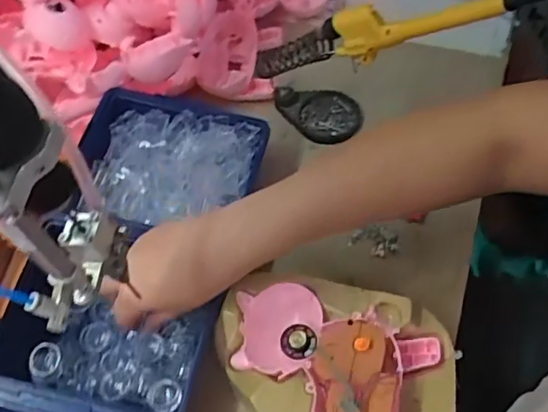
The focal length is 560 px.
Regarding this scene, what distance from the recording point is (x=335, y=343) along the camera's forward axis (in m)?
0.412

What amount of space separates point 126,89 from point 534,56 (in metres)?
0.586

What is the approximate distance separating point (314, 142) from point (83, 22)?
27.7cm

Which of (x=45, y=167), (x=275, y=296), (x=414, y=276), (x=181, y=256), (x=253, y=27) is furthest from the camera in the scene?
(x=253, y=27)

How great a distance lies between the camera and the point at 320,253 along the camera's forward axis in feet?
1.709

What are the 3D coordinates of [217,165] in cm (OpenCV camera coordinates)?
(-5.2, -3.7, 51.9)

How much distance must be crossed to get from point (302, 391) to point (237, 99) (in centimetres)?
33.6

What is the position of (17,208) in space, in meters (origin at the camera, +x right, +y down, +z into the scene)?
(-0.107, 0.001, 0.236)

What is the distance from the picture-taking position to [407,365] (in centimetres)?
44.1

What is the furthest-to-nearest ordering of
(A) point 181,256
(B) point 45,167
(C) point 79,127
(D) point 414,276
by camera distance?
(C) point 79,127, (D) point 414,276, (A) point 181,256, (B) point 45,167

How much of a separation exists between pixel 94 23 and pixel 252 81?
18.0 centimetres

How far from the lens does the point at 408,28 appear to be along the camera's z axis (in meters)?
0.476

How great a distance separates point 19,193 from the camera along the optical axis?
237 millimetres

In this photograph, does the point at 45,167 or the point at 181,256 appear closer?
the point at 45,167

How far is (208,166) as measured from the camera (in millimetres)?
522

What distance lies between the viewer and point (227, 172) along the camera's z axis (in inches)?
20.28

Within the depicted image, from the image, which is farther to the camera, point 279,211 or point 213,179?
point 213,179

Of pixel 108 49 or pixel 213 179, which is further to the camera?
pixel 108 49

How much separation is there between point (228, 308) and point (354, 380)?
0.118 meters

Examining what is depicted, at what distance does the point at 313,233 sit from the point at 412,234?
13.5 centimetres

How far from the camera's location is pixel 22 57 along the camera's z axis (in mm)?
614

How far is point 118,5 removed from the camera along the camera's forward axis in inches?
22.90

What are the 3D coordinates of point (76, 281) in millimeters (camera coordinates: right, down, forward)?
(-104, 40, 298)
